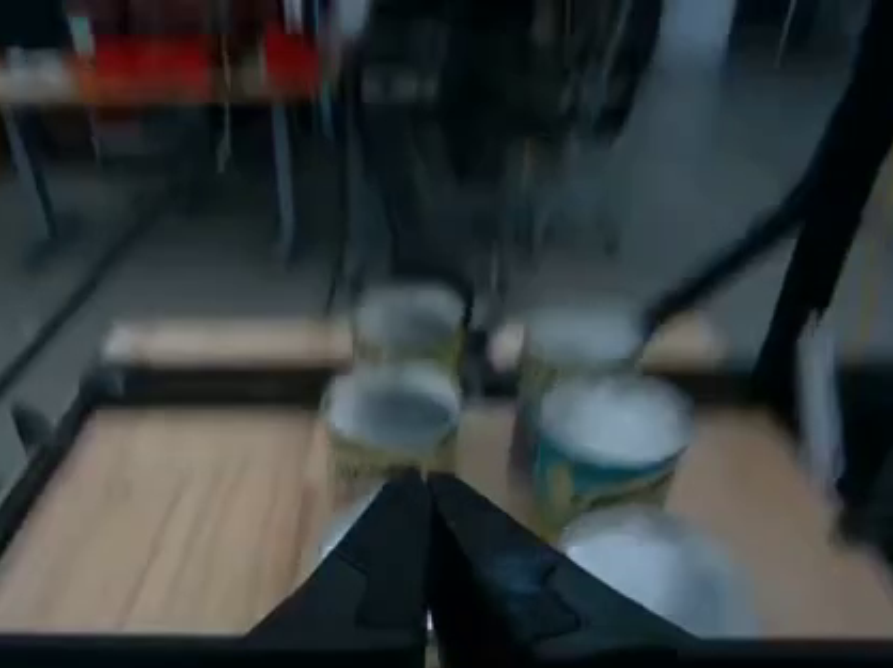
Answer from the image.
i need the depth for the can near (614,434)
about 307 mm

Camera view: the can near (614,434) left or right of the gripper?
right

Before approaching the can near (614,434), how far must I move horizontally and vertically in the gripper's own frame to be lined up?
96 mm to the right, 68 mm down

